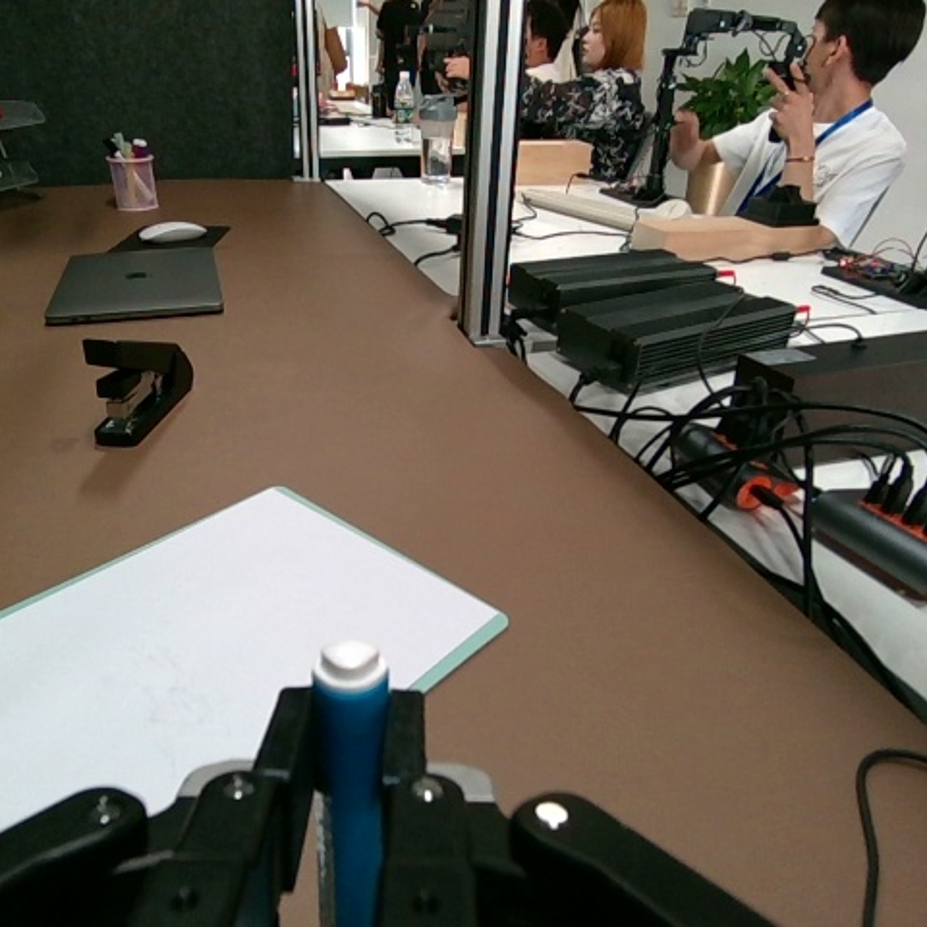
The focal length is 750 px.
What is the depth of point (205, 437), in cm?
64.4
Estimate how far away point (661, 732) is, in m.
0.370
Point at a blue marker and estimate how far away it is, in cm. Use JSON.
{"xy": [350, 674], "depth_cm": 14.3}
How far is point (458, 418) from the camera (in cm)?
68.1
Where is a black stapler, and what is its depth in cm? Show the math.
Pixel: (153, 375)
Edges: (138, 342), (138, 443)
Size in pixels = 443 - 342 = 101 px
Physical size: about 8.4 cm
Depth = focal length * physical size / size in pixels = 750 * 8.4 / 101 = 62.4 cm
